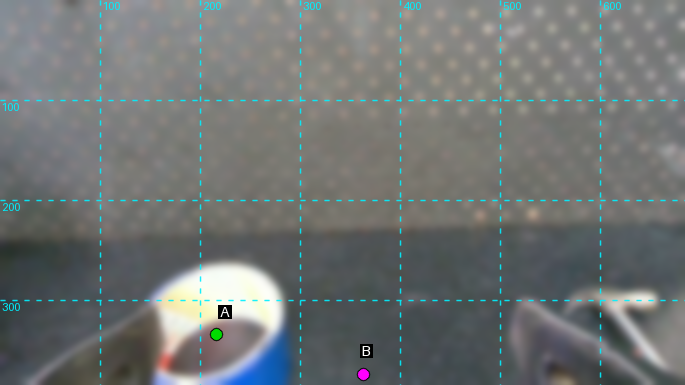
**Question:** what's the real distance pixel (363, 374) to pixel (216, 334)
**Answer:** About 11.0 centimetres

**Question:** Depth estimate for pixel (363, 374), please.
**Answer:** About 25.3 centimetres

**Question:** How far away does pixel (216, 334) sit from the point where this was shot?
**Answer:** About 28.2 centimetres

